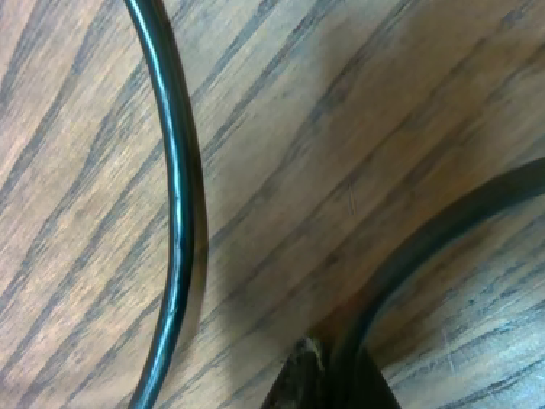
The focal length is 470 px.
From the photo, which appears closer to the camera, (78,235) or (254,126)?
(254,126)

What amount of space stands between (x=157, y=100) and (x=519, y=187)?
66 mm

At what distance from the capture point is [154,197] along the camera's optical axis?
9.8 cm

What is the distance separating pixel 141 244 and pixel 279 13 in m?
0.055

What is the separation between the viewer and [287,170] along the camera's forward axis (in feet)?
0.283

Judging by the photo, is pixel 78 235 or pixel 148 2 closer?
pixel 148 2

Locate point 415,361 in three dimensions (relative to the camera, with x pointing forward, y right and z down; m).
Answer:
(0.091, 0.028, 0.031)

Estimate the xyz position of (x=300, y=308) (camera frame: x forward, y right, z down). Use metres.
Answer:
(0.096, 0.006, 0.021)

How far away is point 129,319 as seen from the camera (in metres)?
0.112

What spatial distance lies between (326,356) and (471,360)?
29mm

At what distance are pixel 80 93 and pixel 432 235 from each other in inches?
2.81

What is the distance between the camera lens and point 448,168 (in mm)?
76

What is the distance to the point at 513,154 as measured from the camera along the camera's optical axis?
7.1 centimetres

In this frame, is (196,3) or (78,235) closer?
(196,3)

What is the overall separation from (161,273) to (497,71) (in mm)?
77

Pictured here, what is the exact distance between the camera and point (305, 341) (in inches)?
3.83

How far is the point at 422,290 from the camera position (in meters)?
0.085

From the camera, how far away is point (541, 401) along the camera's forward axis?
84 mm

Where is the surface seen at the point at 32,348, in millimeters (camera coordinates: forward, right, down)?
(126, -58, 36)

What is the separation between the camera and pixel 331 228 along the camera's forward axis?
87 mm

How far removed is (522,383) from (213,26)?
8.7 cm
